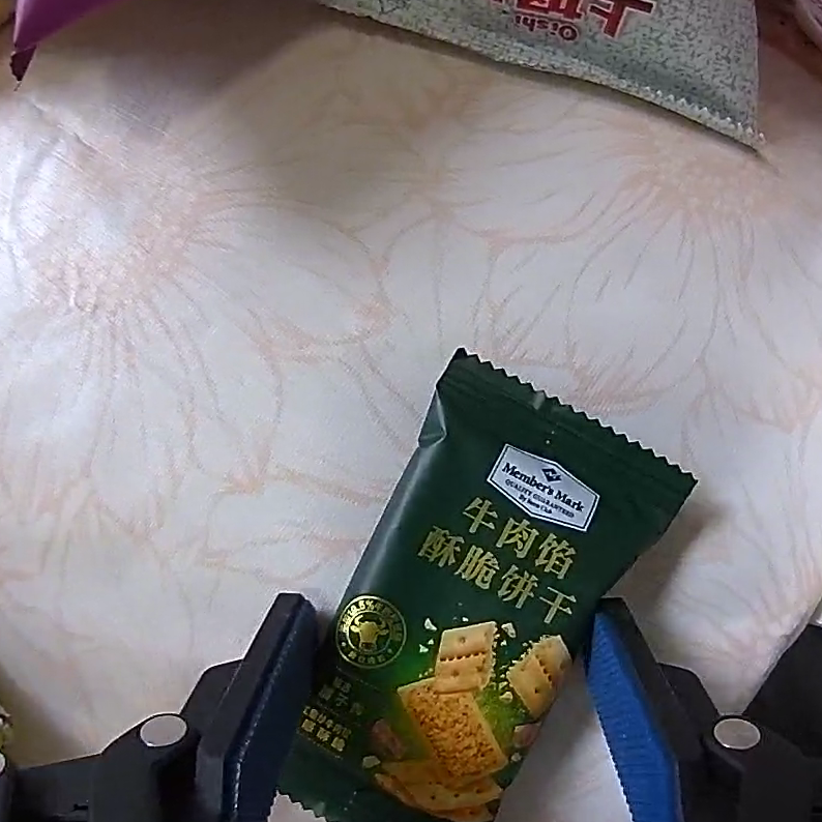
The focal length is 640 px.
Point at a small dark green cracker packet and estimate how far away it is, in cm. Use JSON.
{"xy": [518, 510], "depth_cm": 10.7}
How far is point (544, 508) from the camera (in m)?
0.107
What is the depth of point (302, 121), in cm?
13.1
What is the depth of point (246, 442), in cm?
12.4
